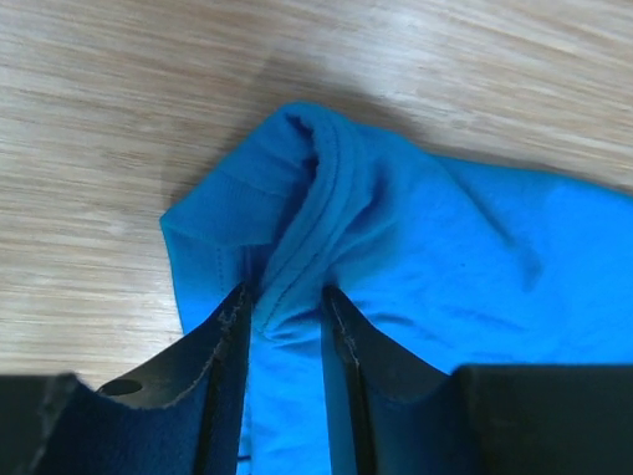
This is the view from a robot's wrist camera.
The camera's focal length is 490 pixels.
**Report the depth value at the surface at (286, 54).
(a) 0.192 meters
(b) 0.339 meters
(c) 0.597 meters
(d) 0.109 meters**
(d) 0.109 meters

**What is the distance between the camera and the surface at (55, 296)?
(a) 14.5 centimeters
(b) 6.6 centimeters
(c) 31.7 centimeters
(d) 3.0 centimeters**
(a) 14.5 centimeters

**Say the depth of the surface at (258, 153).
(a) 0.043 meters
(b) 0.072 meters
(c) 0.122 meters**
(c) 0.122 meters

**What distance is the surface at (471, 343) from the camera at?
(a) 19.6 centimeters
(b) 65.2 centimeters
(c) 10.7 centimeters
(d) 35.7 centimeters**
(a) 19.6 centimeters

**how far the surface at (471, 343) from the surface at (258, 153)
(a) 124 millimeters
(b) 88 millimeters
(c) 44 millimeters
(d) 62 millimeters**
(a) 124 millimeters

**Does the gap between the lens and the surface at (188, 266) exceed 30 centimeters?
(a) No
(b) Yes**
(a) No

